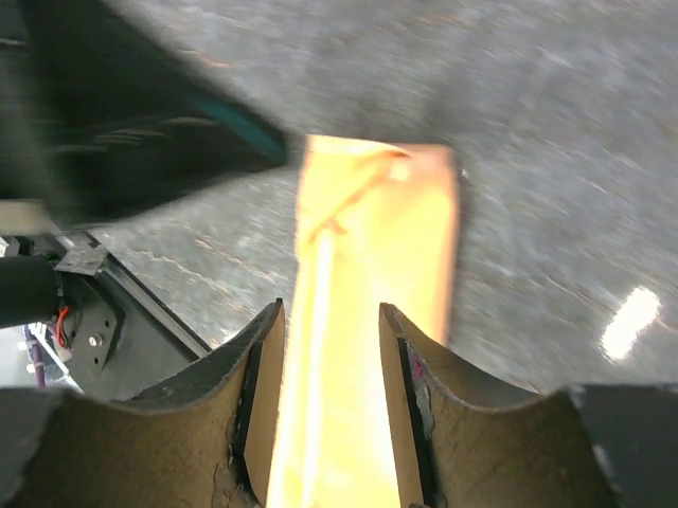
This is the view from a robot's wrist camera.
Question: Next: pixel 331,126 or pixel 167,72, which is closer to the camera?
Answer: Pixel 167,72 is nearer the lens.

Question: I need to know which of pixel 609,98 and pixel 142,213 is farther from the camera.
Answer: Pixel 609,98 is the more distant one.

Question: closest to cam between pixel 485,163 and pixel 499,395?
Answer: It looks like pixel 499,395 is nearer.

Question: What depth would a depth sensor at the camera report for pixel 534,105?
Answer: 7.3 in or so.

